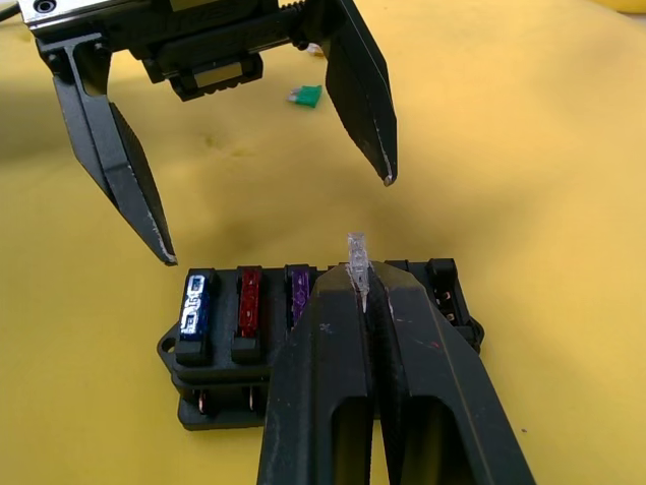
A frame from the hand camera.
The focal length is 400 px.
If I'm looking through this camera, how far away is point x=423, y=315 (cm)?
about 7.1 cm
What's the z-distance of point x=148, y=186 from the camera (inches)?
about 4.8 in
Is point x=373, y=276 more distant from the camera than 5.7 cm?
yes
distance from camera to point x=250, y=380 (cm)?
about 11.5 cm
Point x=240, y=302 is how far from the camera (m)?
about 0.121 m
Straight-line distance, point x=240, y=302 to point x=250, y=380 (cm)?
about 2.3 cm
